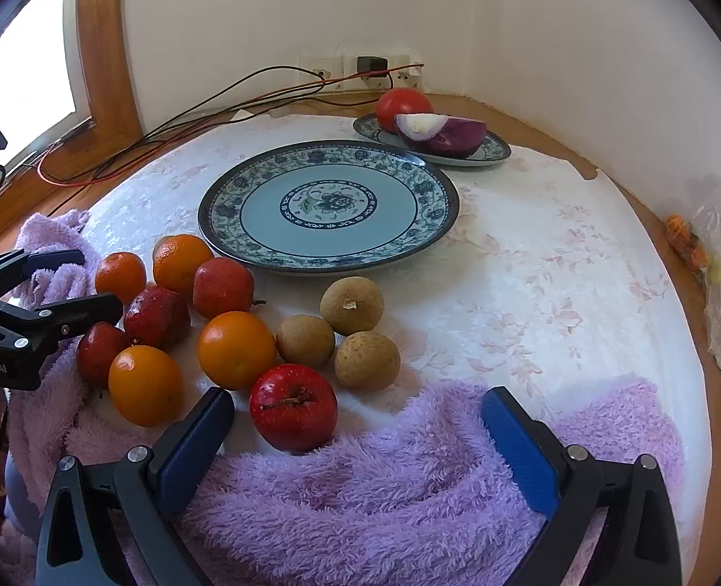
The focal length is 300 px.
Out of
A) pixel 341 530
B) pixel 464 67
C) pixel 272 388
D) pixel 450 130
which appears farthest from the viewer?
pixel 464 67

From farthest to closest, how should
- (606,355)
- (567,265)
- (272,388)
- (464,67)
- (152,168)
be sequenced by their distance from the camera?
(464,67) → (152,168) → (567,265) → (606,355) → (272,388)

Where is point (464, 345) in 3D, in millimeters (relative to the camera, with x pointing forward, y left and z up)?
(131, -48, -24)

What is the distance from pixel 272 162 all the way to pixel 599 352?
10.91 inches

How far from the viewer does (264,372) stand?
0.101 m

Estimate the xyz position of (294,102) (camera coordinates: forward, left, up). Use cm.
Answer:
(46.1, 12.0, 35.5)

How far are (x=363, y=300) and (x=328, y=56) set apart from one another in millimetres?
593

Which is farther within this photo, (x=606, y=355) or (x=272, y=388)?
(x=606, y=355)

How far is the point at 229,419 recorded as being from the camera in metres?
0.098

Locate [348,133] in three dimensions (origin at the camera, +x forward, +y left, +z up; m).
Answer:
(0.322, 0.014, 0.192)

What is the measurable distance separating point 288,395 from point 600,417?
13.6 cm

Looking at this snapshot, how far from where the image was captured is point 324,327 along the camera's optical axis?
0.116 meters

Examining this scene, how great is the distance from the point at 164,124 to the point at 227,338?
22.82 inches

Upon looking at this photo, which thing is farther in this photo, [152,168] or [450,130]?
[152,168]

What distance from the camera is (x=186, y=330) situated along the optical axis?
12.2 centimetres

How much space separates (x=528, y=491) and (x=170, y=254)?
0.576ft

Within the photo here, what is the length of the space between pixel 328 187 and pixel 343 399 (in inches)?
6.35

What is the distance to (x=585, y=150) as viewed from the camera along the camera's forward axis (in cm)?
38.6

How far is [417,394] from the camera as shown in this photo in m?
0.115

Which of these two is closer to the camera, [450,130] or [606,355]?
[606,355]

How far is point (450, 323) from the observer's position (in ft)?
0.458

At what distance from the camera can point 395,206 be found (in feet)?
0.652

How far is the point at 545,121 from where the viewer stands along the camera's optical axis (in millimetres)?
445
